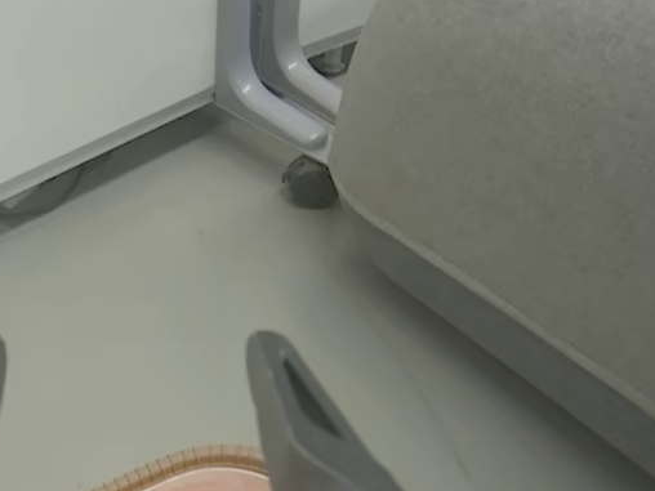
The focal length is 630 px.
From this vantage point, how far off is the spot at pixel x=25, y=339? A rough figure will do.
The camera sees the spot at pixel x=25, y=339 at a depth of 55 cm.
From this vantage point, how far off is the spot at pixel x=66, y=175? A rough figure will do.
The camera sees the spot at pixel x=66, y=175 at a depth of 73 cm.
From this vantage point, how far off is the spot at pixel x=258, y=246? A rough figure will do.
The camera sees the spot at pixel x=258, y=246 at a depth of 70 cm.
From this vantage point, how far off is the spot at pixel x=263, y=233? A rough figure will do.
The camera sees the spot at pixel x=263, y=233 at a depth of 71 cm.
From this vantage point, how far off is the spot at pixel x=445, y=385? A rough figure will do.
The camera sees the spot at pixel x=445, y=385 at a depth of 60 cm.
